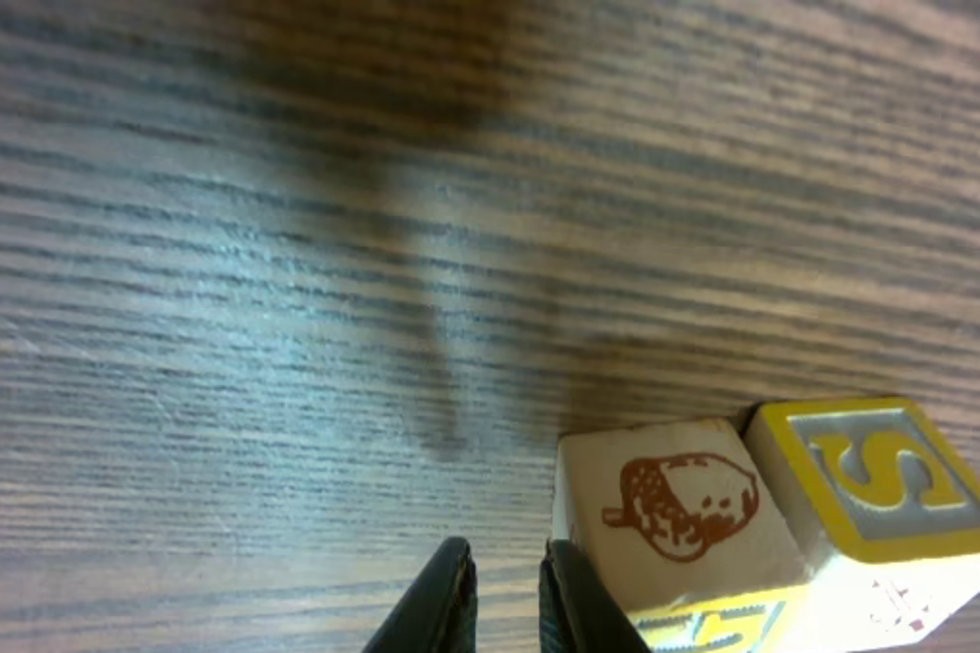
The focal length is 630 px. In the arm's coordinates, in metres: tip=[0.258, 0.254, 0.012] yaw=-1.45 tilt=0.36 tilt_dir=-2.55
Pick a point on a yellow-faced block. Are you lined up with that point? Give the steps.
Yellow-faced block: at (909, 540)
Where the gripper would land: (487, 477)
Gap right in the picture ≈ 0.056 m
Gap up in the picture ≈ 0.011 m (measured in the arm's xy plane; from this camera angle, the point appears below the landing spot)
Picture right, in the arm's axes = (cos(yaw), sin(yaw)) = (cos(-1.45), sin(-1.45)) = (0.121, -0.993)
Picture up, in the arm's axes = (-sin(yaw), cos(yaw)) = (0.993, 0.121)
Move = gap right × picture right + gap up × picture up = 0.056 × (0.121, -0.993) + 0.011 × (0.993, 0.121) = (0.018, -0.054) m
New position = tip + move = (0.258, 0.254) + (0.018, -0.054) = (0.276, 0.200) m
Length of the move = √(0.018² + (-0.054)²) = 0.057 m
Lined up (within 0.02 m)? 0.057 ≥ 0.02, so no
